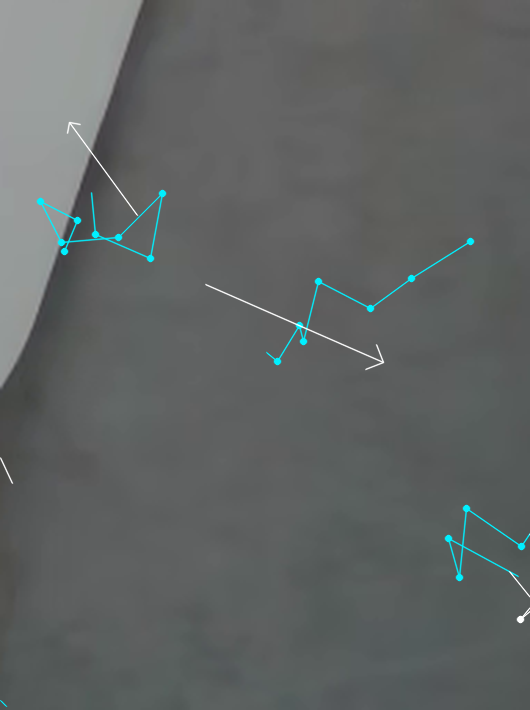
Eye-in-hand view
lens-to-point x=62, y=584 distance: 23.5 in.
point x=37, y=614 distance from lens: 23.7 in.
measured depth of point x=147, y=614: 23.0 in.
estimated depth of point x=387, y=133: 21.0 in.
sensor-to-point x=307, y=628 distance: 22.0 in.
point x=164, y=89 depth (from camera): 22.2 in.
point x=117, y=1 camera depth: 21.1 in.
